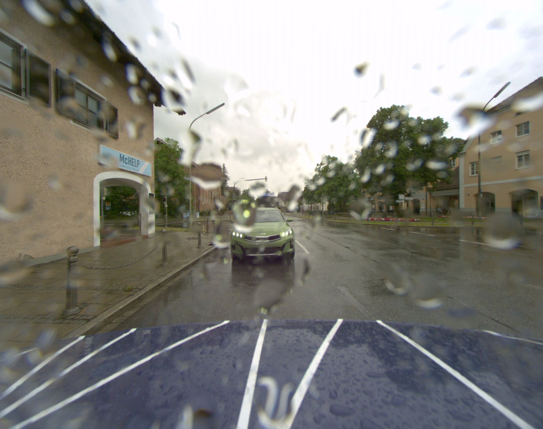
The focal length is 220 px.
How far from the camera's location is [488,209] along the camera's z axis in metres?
27.7

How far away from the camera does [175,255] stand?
7.26 meters

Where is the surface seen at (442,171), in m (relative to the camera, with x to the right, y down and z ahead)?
(17.97, -4.59, 23.45)

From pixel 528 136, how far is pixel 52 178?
34.4 meters

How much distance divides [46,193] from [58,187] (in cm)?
37

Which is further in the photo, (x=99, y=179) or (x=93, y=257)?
(x=99, y=179)

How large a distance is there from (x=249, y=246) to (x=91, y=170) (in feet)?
19.0

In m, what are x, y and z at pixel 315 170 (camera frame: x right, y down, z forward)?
(11.29, -11.45, 56.89)

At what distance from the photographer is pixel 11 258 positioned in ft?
15.7

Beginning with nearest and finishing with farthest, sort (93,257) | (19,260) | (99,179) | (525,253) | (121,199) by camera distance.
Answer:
1. (19,260)
2. (93,257)
3. (99,179)
4. (525,253)
5. (121,199)

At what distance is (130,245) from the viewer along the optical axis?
28.7 ft

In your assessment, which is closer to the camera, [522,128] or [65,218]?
[65,218]

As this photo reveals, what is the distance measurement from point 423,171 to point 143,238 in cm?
2639

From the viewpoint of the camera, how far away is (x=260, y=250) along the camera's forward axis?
5.56 meters

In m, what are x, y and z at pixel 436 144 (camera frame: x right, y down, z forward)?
(16.53, -7.03, 22.35)

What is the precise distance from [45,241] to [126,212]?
34180 mm

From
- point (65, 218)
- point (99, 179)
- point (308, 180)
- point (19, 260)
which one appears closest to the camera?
point (19, 260)

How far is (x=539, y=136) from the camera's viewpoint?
20.4 metres

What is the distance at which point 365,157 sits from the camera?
27554 mm

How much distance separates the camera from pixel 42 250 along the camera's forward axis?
17.7 feet

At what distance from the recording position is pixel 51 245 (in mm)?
5668

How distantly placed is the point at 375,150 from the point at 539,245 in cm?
1667
